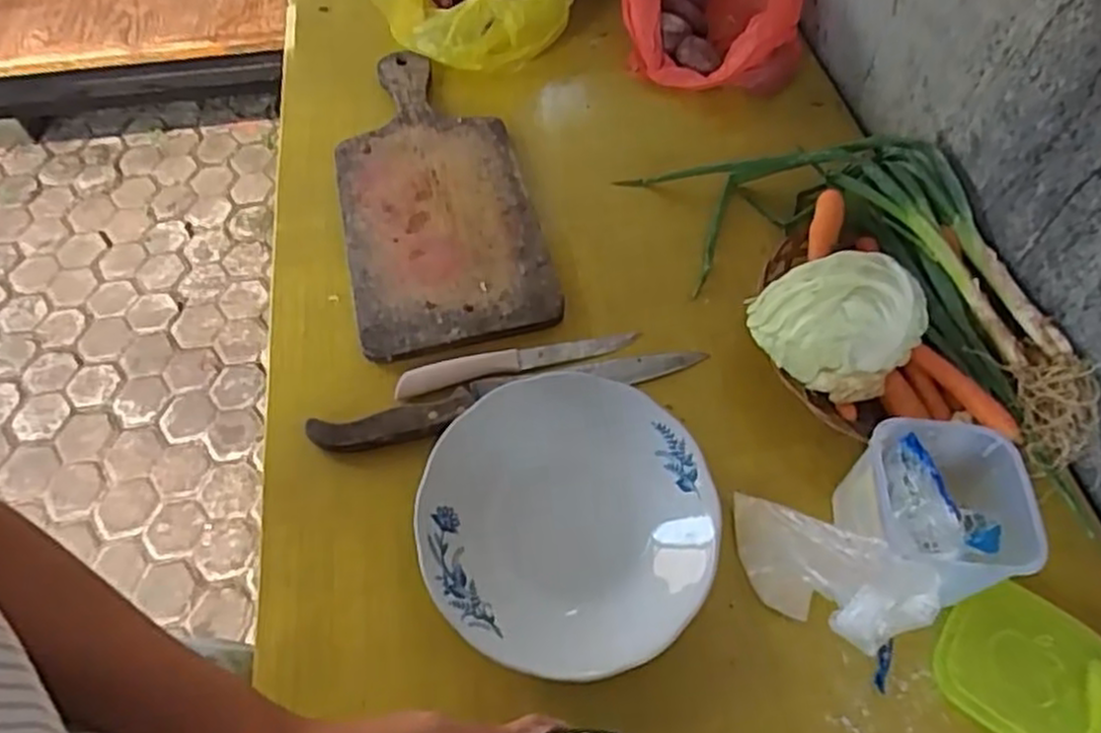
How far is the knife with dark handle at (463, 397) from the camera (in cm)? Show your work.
Edges: (311, 442), (698, 353)
Actual size ≈ 30.5 cm
Size in the image = √((698 - 311)² + (442 - 353)²) = 397 px
Focal length ≈ 760 px
Distance = focal length × actual size / size in the image = 760 × 30.5 / 397 = 58.4 cm
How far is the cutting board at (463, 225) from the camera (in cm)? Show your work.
Edges: (399, 51), (467, 345)
Actual size ≈ 28.6 cm
Size in the image = √((467 - 399)² + (345 - 51)²) = 302 px
Distance = focal length × actual size / size in the image = 760 × 28.6 / 302 = 72.0 cm
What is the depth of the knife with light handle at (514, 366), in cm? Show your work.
Edges: (395, 390), (636, 334)
Actual size ≈ 19.9 cm
Size in the image = √((636 - 395)² + (390 - 334)²) = 247 px
Distance = focal length × actual size / size in the image = 760 × 19.9 / 247 = 61.2 cm
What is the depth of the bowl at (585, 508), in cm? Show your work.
Edges: (570, 371), (572, 683)
Actual size ≈ 21.4 cm
Size in the image = √((572 - 570)² + (683 - 371)²) = 312 px
Distance = focal length × actual size / size in the image = 760 × 21.4 / 312 = 52.1 cm
